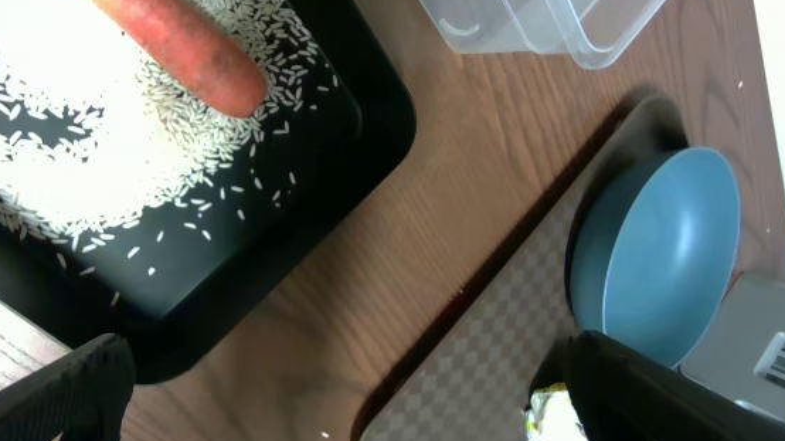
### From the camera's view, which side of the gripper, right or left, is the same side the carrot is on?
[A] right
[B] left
B

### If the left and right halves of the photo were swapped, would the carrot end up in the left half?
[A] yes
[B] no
B

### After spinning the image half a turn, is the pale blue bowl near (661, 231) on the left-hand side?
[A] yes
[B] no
A

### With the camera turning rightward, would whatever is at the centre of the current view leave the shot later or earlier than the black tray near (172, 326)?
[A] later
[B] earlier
A

